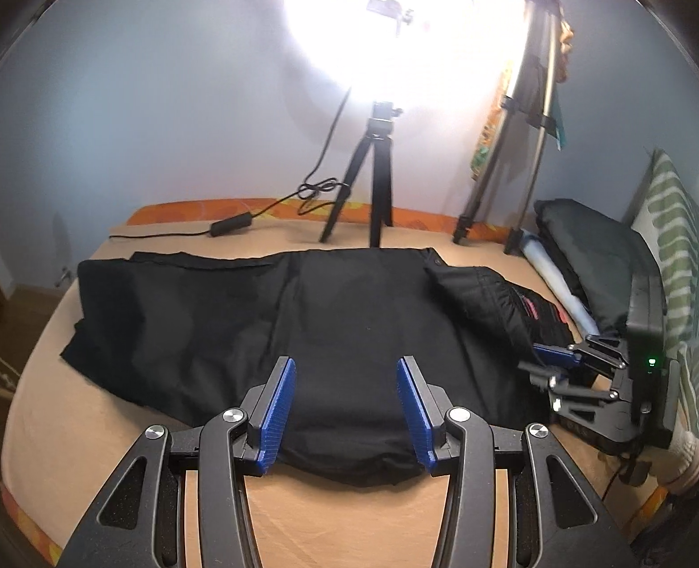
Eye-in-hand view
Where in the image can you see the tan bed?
column 352, row 522
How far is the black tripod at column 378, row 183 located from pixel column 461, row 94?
The actual distance between the black tripod at column 378, row 183 and pixel column 461, row 94 is close to 8.9 inches.
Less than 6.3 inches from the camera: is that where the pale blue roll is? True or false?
False
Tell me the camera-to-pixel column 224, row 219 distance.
The z-distance from the camera to pixel column 224, row 219 is 13.8 inches.
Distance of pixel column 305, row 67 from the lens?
Along the camera's viewing axis, pixel column 305, row 67 is 11.9 inches out.
